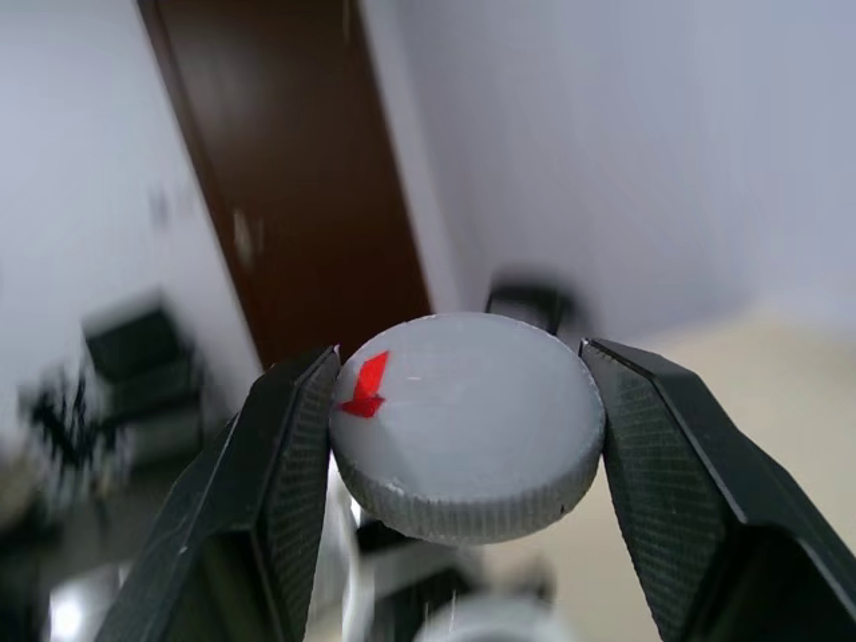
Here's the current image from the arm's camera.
The real width of the lid is roughly 4.5 centimeters.
The lid appears at a camera distance of 8.7 centimeters.
